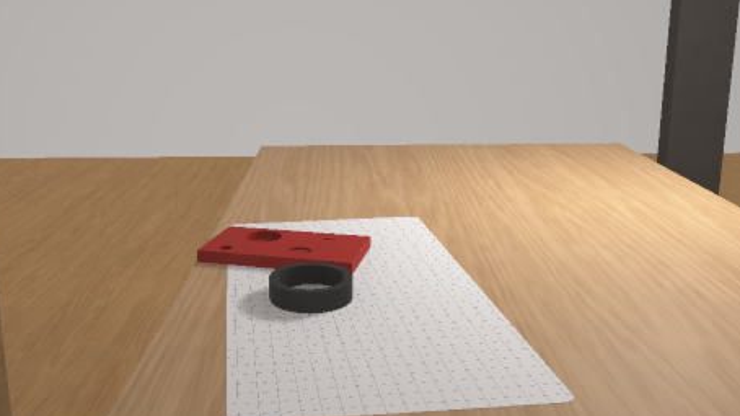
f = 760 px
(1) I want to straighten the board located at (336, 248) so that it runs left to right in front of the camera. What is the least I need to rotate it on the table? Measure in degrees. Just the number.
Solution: 12
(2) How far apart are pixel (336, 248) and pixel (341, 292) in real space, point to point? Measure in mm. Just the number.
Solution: 153
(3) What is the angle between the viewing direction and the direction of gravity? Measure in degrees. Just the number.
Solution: 74
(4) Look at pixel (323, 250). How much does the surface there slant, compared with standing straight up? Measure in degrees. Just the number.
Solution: 90
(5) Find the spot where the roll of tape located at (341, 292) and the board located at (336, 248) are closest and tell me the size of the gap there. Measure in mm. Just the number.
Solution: 29
